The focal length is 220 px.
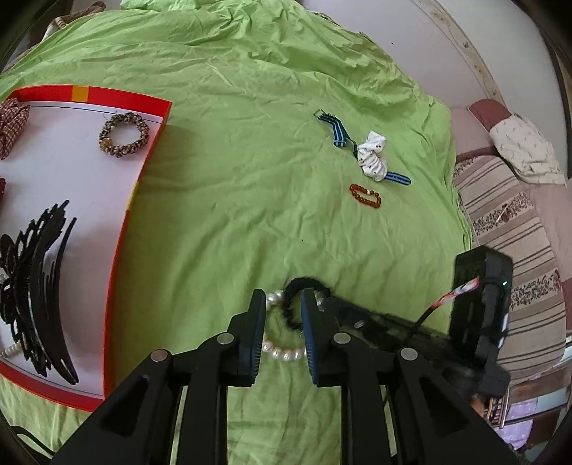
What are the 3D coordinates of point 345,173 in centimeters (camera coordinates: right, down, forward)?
(9.3, -10.0, 31.6)

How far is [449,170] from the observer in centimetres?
56.7

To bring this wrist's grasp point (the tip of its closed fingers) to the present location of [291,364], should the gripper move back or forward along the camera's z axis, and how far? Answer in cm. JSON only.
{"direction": "forward", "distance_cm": 2.3}

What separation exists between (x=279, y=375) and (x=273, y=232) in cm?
12.5

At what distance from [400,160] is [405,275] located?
330mm

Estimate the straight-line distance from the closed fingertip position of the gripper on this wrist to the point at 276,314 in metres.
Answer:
0.05

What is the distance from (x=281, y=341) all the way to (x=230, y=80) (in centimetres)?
36.3

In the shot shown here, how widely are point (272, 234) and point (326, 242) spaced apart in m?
0.07

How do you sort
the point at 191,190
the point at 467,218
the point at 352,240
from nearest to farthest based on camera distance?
the point at 191,190 < the point at 352,240 < the point at 467,218

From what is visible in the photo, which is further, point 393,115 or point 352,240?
point 393,115

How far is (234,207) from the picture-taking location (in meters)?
0.19

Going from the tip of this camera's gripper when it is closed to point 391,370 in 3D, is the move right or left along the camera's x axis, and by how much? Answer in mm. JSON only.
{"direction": "right", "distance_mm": 38}

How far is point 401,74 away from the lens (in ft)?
1.43

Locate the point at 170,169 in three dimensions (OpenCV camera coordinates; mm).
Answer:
(-104, -64, 175)

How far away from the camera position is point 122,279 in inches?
4.66

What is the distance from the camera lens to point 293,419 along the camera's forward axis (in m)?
0.13

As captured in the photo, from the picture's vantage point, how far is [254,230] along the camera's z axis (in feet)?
0.64

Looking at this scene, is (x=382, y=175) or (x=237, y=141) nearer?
(x=237, y=141)

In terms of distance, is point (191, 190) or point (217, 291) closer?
point (217, 291)

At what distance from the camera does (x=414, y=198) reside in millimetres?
426

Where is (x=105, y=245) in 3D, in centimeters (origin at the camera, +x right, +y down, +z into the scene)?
(-12.6, 0.5, 11.7)

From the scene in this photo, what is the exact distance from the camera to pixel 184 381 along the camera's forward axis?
0.205 ft

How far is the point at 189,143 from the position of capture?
196mm

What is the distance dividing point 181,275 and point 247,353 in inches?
3.72

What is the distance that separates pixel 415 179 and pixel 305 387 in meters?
0.52

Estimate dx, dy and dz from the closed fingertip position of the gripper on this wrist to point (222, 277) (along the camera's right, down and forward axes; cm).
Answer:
(-4.7, -0.6, 2.9)

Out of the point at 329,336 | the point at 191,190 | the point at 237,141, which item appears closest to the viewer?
the point at 329,336
